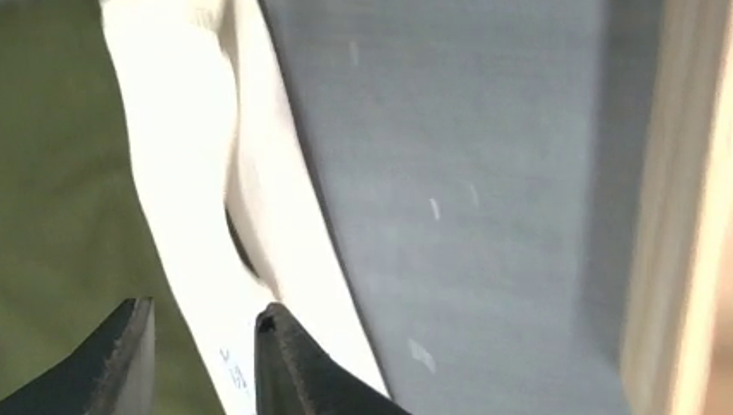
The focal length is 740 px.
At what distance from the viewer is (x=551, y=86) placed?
211mm

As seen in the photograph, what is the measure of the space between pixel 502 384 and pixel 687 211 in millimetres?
92

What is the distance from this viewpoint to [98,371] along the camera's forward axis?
98 millimetres

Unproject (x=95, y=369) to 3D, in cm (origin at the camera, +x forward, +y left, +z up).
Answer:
(9.8, 3.8, -2.3)

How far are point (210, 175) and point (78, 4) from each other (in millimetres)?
64

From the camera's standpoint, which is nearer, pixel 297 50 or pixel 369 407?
pixel 369 407

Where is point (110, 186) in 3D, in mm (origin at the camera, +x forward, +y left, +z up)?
(230, 83, 7)

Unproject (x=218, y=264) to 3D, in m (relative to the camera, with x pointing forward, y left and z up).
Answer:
(0.239, 0.049, -0.019)

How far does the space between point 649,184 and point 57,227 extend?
178 millimetres

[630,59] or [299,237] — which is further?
[299,237]

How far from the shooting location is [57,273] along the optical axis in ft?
0.80

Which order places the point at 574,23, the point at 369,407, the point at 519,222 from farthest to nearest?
the point at 519,222 > the point at 574,23 > the point at 369,407

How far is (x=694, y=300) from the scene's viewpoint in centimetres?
17.5

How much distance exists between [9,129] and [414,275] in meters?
0.14

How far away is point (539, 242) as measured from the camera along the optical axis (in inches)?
8.94

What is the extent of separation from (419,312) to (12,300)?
0.468 ft

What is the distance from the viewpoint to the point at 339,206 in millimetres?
229

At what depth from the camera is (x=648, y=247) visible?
8.35 inches

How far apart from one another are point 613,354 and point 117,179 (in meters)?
0.16

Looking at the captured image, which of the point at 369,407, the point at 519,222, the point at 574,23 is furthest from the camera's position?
the point at 519,222

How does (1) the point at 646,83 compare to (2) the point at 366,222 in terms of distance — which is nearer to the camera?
(1) the point at 646,83

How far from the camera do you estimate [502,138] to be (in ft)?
0.71

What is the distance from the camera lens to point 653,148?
0.21 metres
